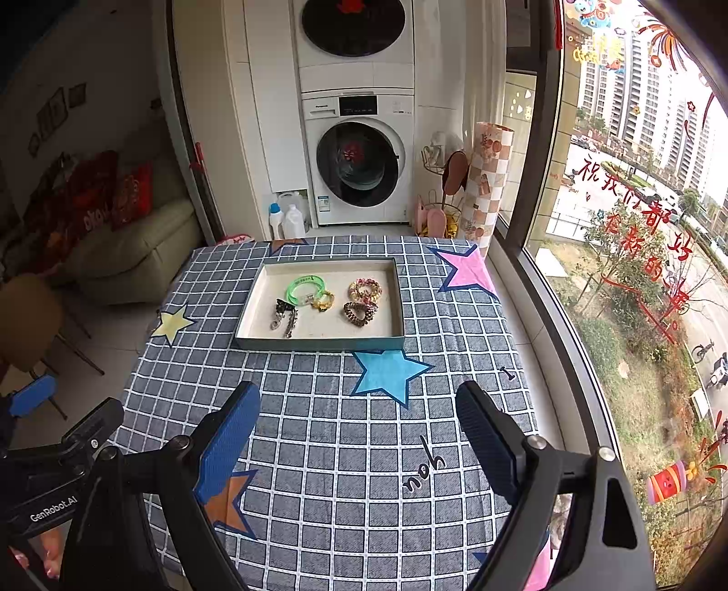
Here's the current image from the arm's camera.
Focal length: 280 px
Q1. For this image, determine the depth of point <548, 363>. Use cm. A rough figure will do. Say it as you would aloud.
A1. ninety-six centimetres

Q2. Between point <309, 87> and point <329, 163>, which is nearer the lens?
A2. point <309, 87>

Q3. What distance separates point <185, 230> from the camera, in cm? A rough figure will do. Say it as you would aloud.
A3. one hundred twenty-eight centimetres

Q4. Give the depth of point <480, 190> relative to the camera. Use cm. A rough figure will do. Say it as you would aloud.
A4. one hundred four centimetres

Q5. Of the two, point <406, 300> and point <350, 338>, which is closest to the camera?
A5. point <350, 338>

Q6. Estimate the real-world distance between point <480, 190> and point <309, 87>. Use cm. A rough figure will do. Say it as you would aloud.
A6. ninety-nine centimetres

